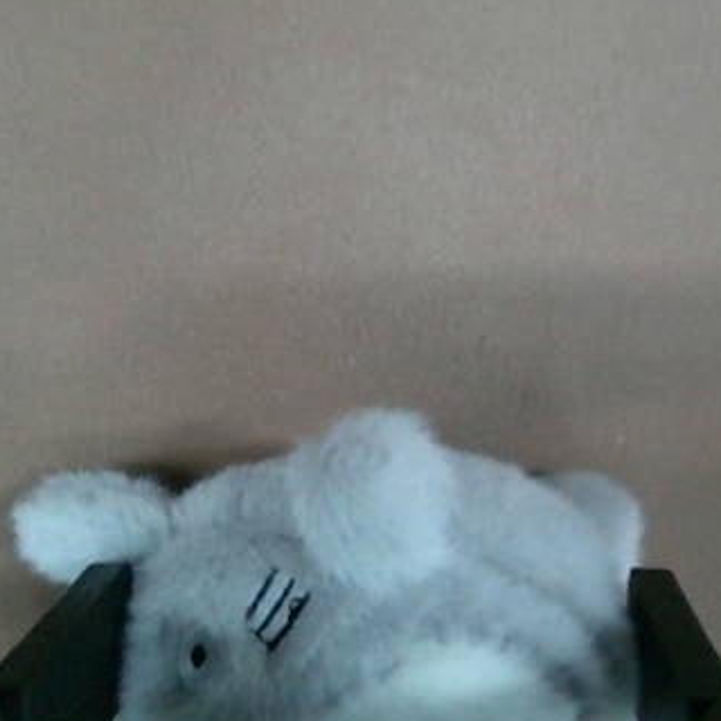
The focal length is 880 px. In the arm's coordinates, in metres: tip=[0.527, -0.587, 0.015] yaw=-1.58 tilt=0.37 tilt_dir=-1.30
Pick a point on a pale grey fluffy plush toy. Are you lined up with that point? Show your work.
Pale grey fluffy plush toy: pixel (379, 632)
Going straight down, the gripper lands at: (380, 621)
Offset right in the image ≈ -0.011 m
Offset up in the image ≈ 0.013 m
Image right, in the arm's axes = (cos(yaw), sin(yaw)) = (cos(-1.58), sin(-1.58)) = (-0.009, -1.000)
Image up, in the arm's axes = (-sin(yaw), cos(yaw)) = (1.000, -0.009)
Move = offset right × image right + offset up × image up = -0.011 × (-0.009, -1.000) + 0.013 × (1.000, -0.009) = (0.013, 0.011) m
Goal = tip + move = (0.527, -0.587) + (0.013, 0.011) = (0.540, -0.576) m
Distance to move = √(0.013² + 0.011²) = 0.017 m
Lined up (within 0.02 m)? 0.017 < 0.02, so yes
